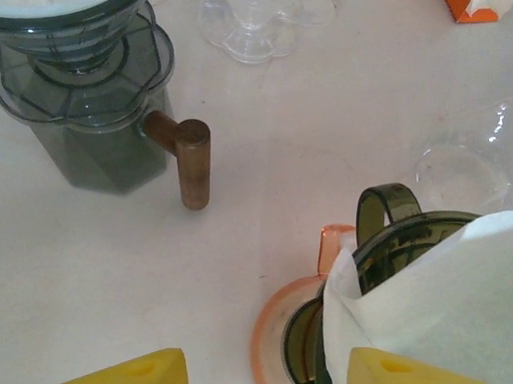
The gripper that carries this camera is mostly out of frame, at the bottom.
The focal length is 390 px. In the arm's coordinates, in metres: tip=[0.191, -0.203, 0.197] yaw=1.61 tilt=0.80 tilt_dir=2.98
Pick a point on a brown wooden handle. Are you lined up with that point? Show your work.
Brown wooden handle: at (193, 161)
Going straight down, the gripper lands at: (212, 359)
Error right in the picture ≈ -0.020 m
Error up in the picture ≈ 0.106 m
Picture right, in the arm's axes = (cos(yaw), sin(yaw)) = (cos(1.61), sin(1.61)) = (-0.039, 0.999)
Picture up, in the arm's axes = (-sin(yaw), cos(yaw)) = (-0.999, -0.039)
Move = error right × picture right + error up × picture up = -0.020 × (-0.039, 0.999) + 0.106 × (-0.999, -0.039) = (-0.105, -0.024) m
New position = tip + move = (0.191, -0.203) + (-0.105, -0.024) = (0.086, -0.227) m
Distance to move = √((-0.105)² + (-0.024)²) = 0.108 m
Lined up (within 0.02 m)? 0.108 ≥ 0.02, so no
